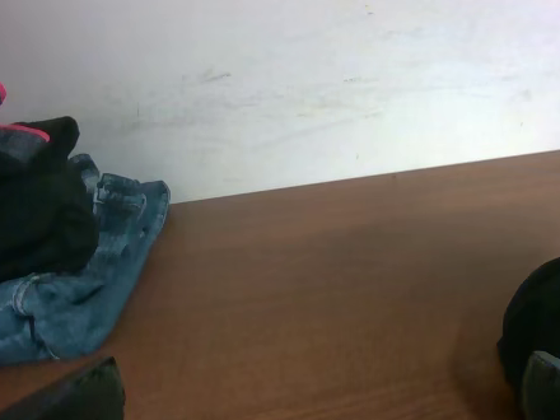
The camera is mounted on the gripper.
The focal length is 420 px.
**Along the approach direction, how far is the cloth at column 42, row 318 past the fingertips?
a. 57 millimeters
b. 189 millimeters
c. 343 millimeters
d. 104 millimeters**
b

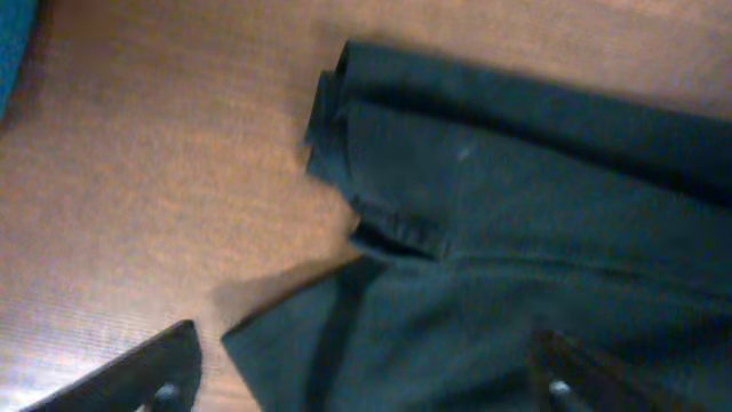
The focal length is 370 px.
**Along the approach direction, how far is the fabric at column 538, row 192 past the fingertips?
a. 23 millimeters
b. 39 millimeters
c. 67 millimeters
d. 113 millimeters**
d

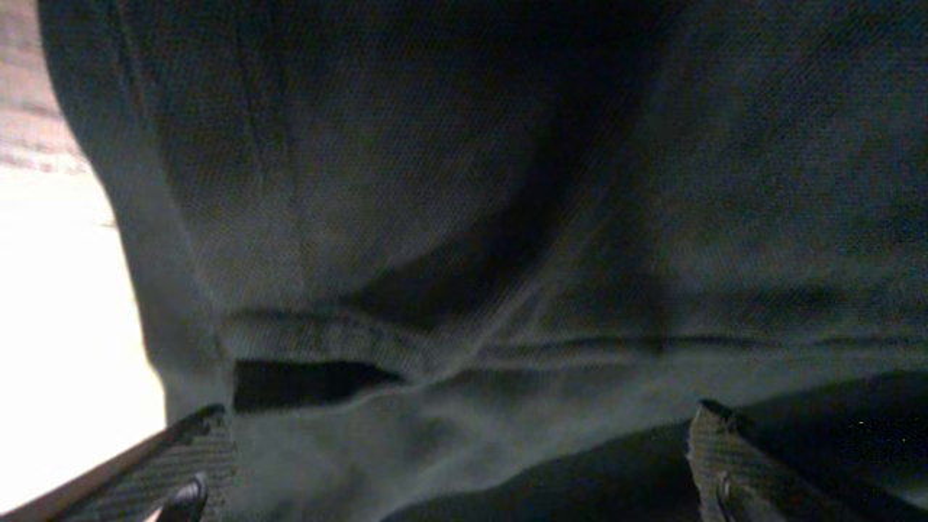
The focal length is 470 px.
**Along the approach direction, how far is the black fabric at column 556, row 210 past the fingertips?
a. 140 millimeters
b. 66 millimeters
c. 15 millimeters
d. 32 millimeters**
c

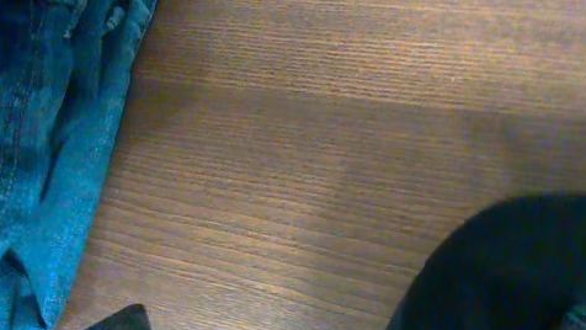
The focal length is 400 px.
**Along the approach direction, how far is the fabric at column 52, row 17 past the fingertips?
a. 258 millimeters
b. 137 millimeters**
b

